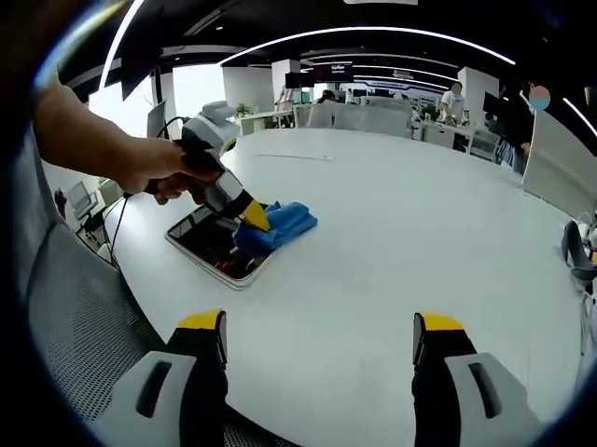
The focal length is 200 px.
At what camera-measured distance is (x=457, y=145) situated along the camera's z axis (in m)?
2.42

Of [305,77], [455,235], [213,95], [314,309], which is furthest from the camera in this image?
[213,95]

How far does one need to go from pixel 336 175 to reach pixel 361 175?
0.06m

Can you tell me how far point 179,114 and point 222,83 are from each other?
1357 millimetres

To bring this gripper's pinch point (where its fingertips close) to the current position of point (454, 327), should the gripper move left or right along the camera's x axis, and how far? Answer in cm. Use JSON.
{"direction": "right", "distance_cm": 6.5}

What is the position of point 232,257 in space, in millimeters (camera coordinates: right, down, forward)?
(-96, 41, 243)

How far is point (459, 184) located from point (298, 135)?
757 mm

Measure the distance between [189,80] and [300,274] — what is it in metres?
5.00

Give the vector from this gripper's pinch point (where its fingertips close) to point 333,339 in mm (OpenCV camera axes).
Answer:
(13, 47, 28)

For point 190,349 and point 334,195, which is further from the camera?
point 334,195

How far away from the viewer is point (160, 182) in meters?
0.21

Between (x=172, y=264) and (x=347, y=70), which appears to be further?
(x=347, y=70)

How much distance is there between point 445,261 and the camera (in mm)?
219

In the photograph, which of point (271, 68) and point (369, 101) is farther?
point (271, 68)

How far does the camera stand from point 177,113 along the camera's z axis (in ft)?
10.03

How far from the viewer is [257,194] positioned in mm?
391

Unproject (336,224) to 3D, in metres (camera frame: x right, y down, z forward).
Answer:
(0.046, -0.002, 0.296)

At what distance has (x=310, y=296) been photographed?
197mm

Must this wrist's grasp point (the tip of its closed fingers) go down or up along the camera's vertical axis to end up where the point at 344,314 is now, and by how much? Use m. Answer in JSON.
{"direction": "down", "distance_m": 0.031}

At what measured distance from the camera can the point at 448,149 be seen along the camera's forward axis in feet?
2.75

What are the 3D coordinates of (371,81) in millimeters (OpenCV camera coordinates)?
(1909, -4241, 4342)

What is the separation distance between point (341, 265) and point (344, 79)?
3564mm

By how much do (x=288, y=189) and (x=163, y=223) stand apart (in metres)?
0.28

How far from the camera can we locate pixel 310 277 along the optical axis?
21.7cm

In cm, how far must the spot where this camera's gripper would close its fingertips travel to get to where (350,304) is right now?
7.1

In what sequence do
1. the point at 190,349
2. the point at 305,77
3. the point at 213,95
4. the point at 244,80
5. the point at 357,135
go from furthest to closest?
the point at 244,80 > the point at 213,95 > the point at 305,77 > the point at 357,135 > the point at 190,349

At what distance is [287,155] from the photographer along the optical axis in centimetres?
62.3
